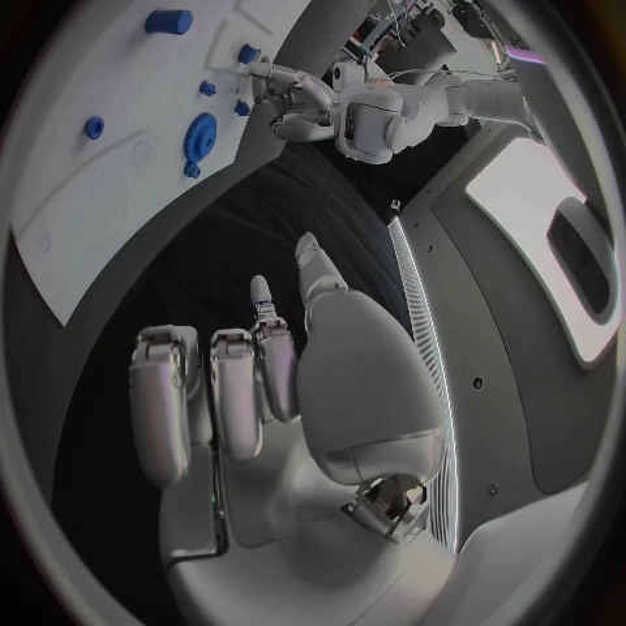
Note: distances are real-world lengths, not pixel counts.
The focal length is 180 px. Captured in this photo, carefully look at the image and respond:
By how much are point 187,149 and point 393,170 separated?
305.7cm

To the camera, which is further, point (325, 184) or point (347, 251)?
point (325, 184)

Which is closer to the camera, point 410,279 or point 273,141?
point 273,141

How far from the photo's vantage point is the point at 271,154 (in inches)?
22.12

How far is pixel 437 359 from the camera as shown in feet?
3.927

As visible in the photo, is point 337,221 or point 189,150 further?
point 337,221

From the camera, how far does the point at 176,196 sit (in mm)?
204

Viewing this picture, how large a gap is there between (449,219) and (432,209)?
0.420 m

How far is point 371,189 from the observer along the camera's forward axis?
8.215ft

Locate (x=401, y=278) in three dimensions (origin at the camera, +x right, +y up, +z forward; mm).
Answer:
(1196, 354, 2064)

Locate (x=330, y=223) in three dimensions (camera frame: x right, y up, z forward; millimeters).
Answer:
(197, 616, 1441)

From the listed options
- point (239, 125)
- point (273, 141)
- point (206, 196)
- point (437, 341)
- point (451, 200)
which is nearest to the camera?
point (239, 125)

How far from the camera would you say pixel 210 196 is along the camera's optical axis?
1.080 feet

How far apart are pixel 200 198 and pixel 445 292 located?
193.2cm

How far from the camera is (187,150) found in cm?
16.0

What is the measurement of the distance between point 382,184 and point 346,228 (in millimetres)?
1539

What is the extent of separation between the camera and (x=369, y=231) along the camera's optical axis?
82.17 inches

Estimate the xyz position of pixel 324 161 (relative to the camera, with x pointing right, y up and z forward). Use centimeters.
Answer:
(25.5, 190.2, 236.8)

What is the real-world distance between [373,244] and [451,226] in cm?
100.8

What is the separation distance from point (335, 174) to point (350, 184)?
0.288 m

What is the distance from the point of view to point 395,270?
2.108 meters

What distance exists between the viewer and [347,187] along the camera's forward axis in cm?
239.7

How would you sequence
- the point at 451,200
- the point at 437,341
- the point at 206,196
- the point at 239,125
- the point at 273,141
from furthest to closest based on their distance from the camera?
the point at 451,200, the point at 437,341, the point at 273,141, the point at 206,196, the point at 239,125
